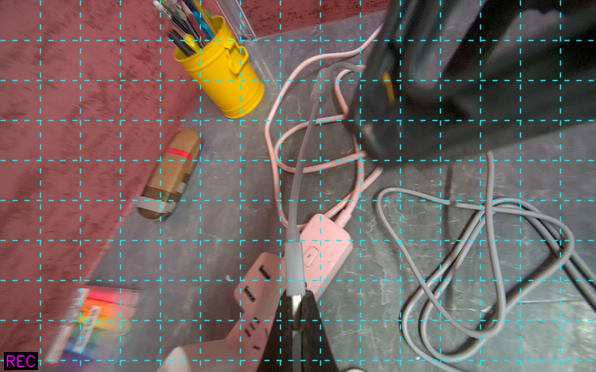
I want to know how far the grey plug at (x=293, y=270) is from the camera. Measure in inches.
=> 3.5 inches
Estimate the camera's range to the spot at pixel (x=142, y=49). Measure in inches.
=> 15.6 inches
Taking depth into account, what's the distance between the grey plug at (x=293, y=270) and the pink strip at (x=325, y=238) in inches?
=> 4.5 inches
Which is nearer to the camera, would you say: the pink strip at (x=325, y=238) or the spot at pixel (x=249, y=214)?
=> The pink strip at (x=325, y=238)
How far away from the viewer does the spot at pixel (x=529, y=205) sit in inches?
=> 6.8 inches
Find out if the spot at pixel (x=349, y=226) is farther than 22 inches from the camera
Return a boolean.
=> False
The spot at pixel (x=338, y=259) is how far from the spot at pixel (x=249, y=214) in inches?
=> 5.5 inches
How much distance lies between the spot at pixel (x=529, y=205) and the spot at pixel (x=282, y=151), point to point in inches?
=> 10.2 inches
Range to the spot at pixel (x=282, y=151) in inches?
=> 12.1 inches
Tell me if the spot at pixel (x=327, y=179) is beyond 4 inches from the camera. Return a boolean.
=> True
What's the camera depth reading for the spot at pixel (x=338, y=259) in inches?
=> 7.5 inches
